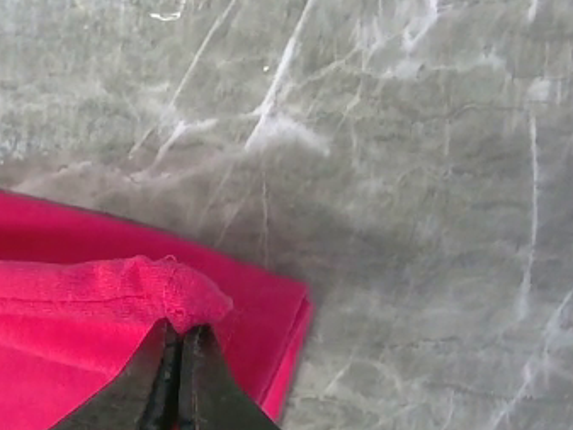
Given the point at column 303, row 364 and the point at column 351, row 11, return the one closer to the camera.
A) the point at column 351, row 11 B) the point at column 303, row 364
A) the point at column 351, row 11
Let me know the depth of the point at column 553, row 354.
A) 1019 mm B) 343 mm C) 592 mm D) 199 mm
D) 199 mm
How far is the point at column 303, row 364 away from the point at column 553, row 354?
A) 49 mm B) 72 mm
B) 72 mm
